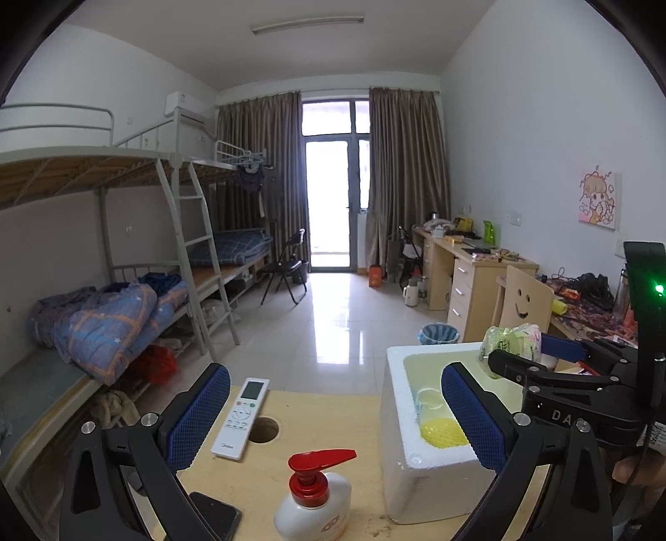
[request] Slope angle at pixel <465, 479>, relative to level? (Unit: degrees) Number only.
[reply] 88
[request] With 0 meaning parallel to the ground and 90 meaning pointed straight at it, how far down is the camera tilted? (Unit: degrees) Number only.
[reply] 17
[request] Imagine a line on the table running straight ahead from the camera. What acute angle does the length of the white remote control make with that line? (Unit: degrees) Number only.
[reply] 6
